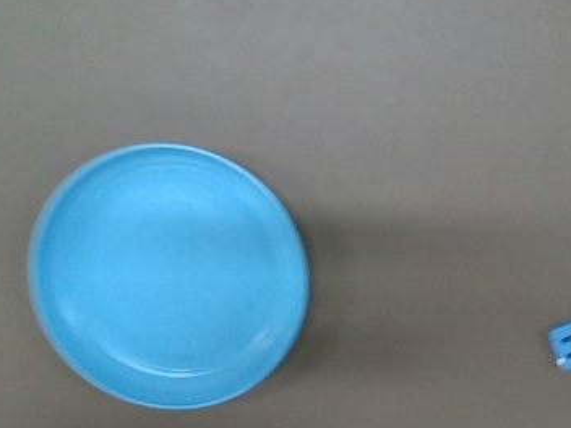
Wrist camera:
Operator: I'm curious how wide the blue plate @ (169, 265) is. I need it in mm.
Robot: 200 mm
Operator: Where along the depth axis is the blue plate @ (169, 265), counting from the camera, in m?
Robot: I'd say 0.469 m.
